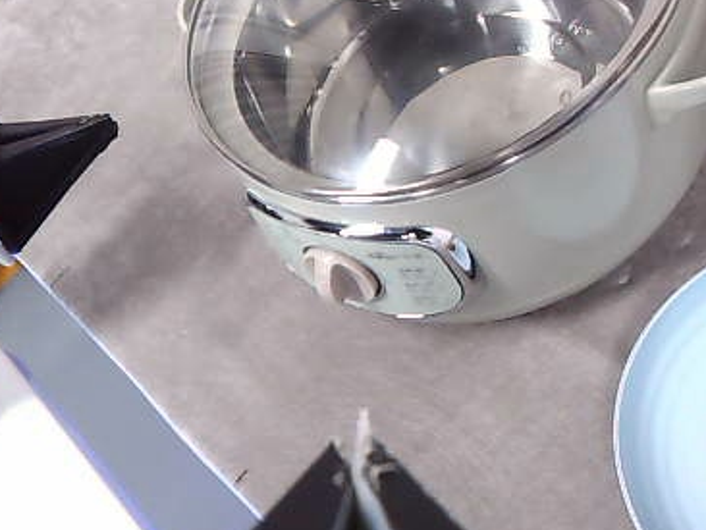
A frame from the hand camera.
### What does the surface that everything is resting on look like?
It is a flat, mottled grey surface.

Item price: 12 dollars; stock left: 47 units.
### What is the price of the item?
The item's price is 12 dollars.

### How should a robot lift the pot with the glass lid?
By its side handles, keeping it level

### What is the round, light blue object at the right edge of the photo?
A plate or shallow dish

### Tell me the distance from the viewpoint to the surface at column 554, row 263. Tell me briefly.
The surface at column 554, row 263 sits 40cm from the camera.

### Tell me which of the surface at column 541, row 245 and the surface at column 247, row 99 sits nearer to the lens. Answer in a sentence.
Depth-wise, of the surface at column 541, row 245 and the surface at column 247, row 99, the nearer is the surface at column 541, row 245.

